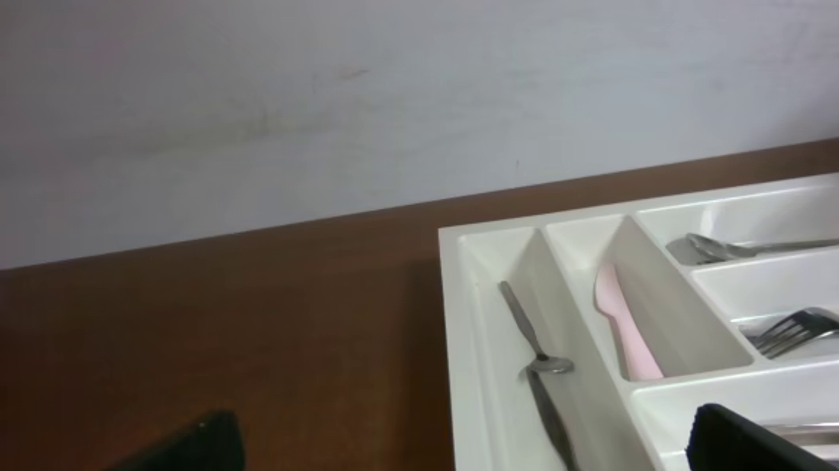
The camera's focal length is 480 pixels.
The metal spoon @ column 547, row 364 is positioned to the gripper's right.
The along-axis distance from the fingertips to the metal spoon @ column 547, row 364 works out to 20 cm.
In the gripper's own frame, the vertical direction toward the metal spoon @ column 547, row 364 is down.
